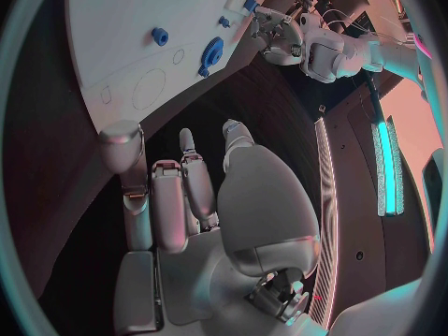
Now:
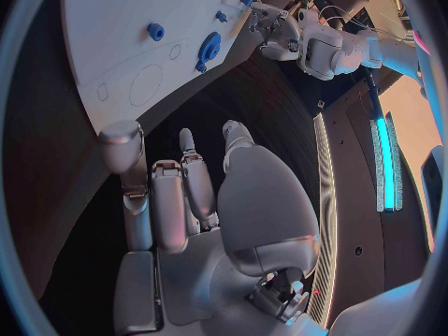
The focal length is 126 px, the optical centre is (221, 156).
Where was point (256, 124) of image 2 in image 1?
[258, 129]
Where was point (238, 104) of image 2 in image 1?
[239, 108]
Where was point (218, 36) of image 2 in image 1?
[221, 42]
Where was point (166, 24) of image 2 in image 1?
[170, 29]
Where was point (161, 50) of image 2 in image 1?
[165, 54]
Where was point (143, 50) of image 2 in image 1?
[147, 54]
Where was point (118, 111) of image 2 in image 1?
[121, 115]
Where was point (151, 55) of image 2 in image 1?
[155, 59]
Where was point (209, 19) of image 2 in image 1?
[212, 24]
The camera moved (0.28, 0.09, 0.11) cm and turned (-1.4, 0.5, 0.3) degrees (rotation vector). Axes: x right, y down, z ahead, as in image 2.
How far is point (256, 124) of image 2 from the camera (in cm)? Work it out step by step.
Match in image 1: (258, 129)
Lens distortion: too large to triangulate
Estimated depth ≈ 113.0 cm
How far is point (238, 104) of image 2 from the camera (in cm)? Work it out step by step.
Match in image 1: (239, 108)
Lens distortion: too large to triangulate
Estimated depth ≈ 105.8 cm
